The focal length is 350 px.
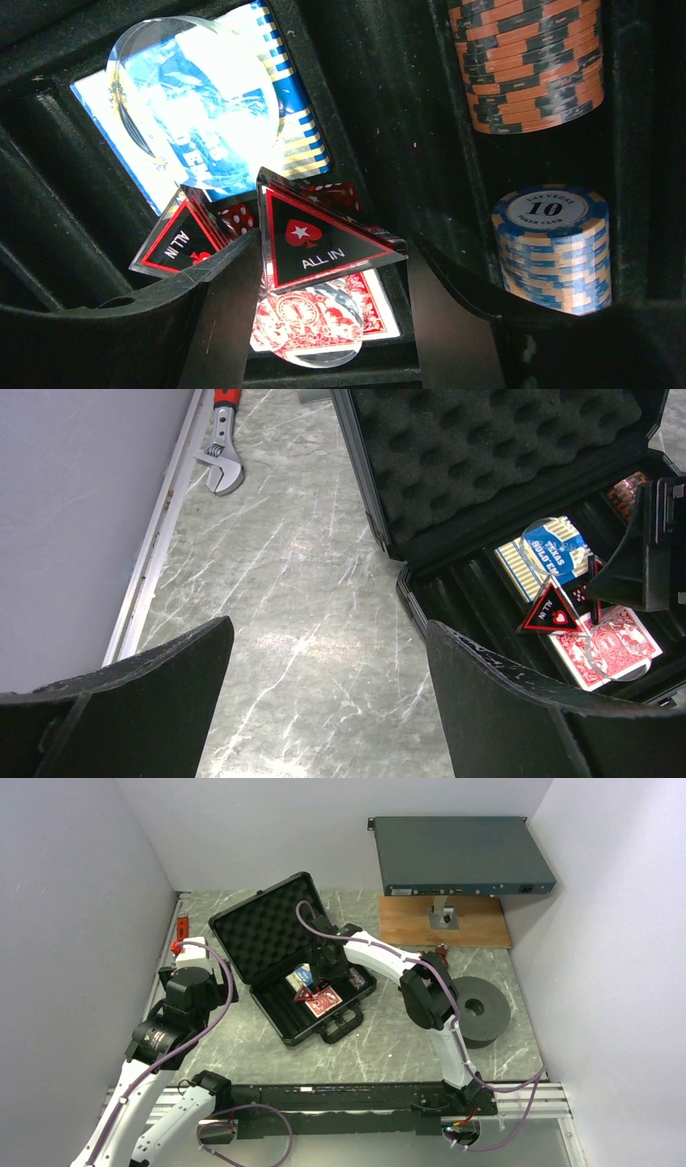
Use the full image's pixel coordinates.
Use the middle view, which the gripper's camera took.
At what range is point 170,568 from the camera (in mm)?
416

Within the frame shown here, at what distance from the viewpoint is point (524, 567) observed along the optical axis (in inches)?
14.39

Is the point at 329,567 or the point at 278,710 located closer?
the point at 278,710

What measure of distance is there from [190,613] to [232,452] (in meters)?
0.210

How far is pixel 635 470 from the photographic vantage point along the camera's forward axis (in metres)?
0.372

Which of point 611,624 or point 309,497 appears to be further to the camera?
point 309,497

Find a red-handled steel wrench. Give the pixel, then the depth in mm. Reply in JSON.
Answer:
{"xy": [219, 457], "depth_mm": 443}

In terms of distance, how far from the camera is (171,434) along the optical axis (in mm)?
471

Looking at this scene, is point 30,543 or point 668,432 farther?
point 668,432

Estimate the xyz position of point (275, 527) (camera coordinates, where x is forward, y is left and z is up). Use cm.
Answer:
(42.3, 8.1, 7.0)

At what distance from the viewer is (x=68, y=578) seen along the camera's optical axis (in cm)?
36.0

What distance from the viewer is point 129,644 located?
1.317 ft

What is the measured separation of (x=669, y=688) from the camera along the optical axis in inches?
12.35

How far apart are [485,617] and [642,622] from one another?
0.159 metres

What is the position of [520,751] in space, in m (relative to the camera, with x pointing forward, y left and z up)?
(0.071, -0.037, -0.034)

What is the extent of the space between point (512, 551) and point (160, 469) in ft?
1.469

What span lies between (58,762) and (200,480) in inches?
17.28

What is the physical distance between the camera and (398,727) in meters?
0.361
